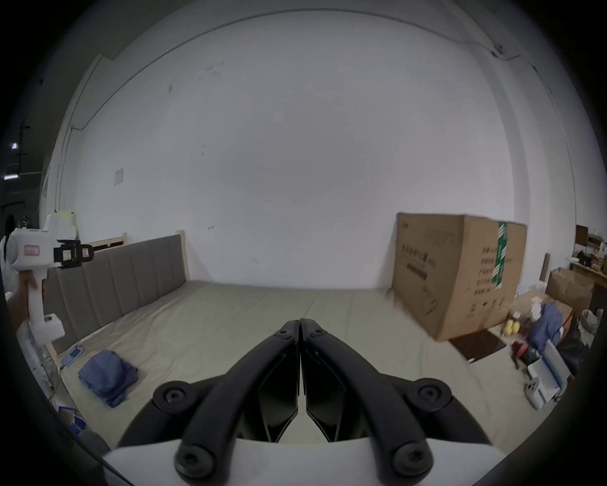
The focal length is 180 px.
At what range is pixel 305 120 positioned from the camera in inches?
38.25

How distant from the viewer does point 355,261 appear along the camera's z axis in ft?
3.57

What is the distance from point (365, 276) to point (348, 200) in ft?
1.59

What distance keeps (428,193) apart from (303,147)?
843mm

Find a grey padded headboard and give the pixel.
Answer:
(124,282)

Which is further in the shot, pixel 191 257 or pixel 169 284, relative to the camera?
pixel 191 257

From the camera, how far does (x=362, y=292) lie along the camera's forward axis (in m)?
1.04

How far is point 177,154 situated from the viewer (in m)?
1.11

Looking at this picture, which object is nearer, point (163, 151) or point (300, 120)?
point (300, 120)

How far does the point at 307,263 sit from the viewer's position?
44.24 inches

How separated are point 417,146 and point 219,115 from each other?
4.607ft

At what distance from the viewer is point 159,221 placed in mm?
1213

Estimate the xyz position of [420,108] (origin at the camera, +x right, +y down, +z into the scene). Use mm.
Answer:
(802, -928, 829)

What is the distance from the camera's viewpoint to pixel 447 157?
86.8 cm

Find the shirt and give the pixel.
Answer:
[108, 375]

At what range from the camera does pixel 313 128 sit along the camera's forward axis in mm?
976

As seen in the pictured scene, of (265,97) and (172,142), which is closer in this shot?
(265,97)

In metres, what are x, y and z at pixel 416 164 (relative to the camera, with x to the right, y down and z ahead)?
(0.711, -0.502, 0.922)

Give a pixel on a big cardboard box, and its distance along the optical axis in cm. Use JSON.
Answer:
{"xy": [456, 280], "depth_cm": 46.5}

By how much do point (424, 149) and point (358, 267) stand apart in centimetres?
89.8
